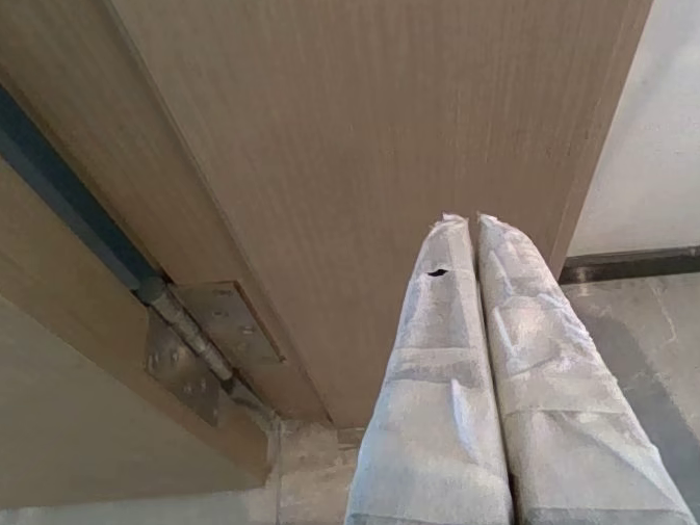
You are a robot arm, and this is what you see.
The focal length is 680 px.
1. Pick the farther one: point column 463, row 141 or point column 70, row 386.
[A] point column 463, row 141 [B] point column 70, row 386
[B] point column 70, row 386
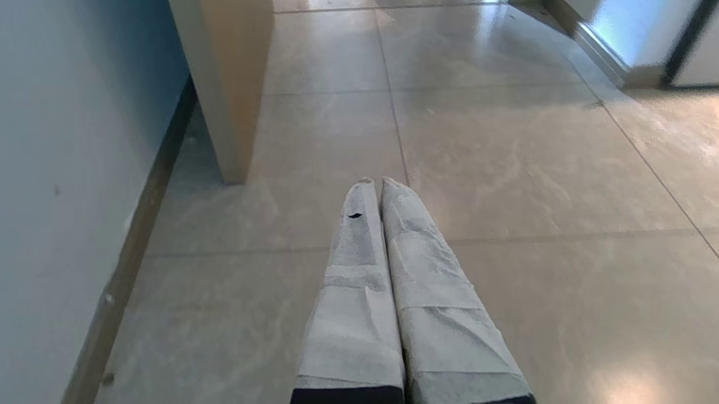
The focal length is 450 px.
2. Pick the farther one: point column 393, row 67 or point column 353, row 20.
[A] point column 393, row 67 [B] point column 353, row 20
[B] point column 353, row 20
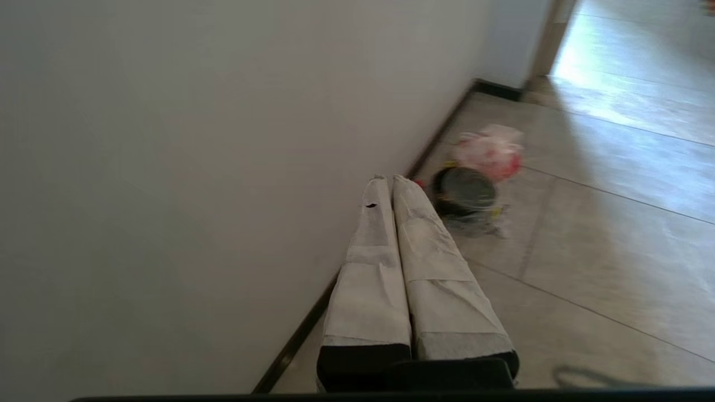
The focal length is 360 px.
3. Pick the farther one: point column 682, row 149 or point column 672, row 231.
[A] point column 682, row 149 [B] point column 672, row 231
[A] point column 682, row 149
